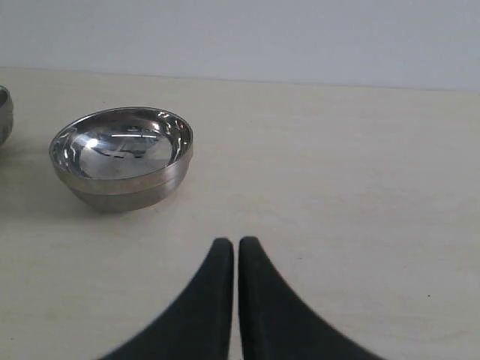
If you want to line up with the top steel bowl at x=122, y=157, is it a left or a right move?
Left
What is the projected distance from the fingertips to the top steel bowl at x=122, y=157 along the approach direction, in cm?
30.9cm
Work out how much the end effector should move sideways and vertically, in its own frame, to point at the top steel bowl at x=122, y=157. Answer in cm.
13.2cm to the left and 7.2cm down
